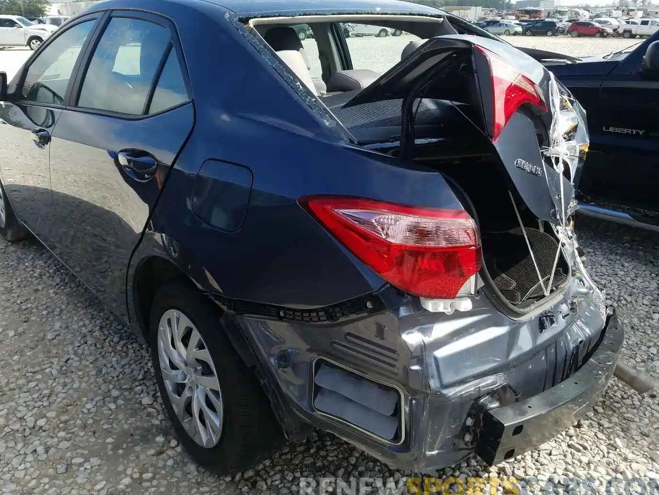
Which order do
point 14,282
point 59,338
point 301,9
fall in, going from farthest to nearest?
point 14,282 → point 59,338 → point 301,9

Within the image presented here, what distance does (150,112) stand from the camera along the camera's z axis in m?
2.24

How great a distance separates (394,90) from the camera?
176 cm

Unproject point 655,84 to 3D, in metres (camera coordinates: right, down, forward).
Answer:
(2.17, -1.09, 3.93)

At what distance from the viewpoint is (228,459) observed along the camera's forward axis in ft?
6.78

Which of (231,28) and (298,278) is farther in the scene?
(231,28)

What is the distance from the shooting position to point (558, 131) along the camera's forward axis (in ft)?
5.99

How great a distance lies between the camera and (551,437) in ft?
5.95

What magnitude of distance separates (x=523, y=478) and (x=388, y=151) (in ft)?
4.72

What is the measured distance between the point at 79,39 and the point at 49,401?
5.96 ft

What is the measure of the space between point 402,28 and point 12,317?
2744 mm

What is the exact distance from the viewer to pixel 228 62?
6.44 ft

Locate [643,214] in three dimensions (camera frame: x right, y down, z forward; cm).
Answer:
(217, -23, 409)

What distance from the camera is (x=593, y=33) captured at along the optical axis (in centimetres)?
4575

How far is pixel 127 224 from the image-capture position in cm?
234

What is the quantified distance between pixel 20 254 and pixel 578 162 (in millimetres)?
3790

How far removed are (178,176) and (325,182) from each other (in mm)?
644

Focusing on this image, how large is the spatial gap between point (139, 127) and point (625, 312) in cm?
295

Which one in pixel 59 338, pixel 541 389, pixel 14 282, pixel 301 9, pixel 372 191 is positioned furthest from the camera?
pixel 14 282

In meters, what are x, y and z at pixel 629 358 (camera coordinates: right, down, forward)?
(1.55, 0.57, 3.08)

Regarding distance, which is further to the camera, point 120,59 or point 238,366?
point 120,59

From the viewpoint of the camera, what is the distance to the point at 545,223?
2155 mm

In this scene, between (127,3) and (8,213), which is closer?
(127,3)
